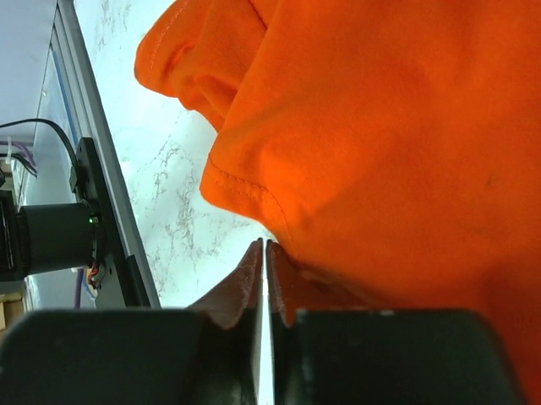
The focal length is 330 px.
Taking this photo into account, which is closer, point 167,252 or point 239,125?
point 239,125

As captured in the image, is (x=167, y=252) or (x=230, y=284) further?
(x=167, y=252)

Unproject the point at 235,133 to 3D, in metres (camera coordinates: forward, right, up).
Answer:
(0.130, -0.013, 0.027)

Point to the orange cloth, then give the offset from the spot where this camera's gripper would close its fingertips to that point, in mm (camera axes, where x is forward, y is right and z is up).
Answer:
(380, 126), offset (-50, 35, 44)

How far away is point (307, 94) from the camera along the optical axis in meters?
0.110

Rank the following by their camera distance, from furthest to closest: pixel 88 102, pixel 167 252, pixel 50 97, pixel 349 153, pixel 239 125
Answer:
pixel 50 97 → pixel 88 102 → pixel 167 252 → pixel 239 125 → pixel 349 153

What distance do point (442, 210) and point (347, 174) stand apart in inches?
1.18

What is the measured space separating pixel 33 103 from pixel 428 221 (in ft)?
2.119

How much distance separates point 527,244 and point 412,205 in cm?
2.8

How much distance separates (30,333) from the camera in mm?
33

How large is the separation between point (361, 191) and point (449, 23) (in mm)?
50

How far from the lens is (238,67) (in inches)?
5.16

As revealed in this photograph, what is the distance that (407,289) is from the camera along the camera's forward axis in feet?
0.327

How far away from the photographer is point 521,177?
3.08 inches

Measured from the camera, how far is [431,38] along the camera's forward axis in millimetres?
86

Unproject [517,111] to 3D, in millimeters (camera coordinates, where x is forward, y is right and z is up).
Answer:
(77, 58, 22)

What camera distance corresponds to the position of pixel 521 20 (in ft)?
0.243

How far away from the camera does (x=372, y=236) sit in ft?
0.343

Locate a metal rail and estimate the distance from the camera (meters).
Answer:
(105, 150), 0.329 meters
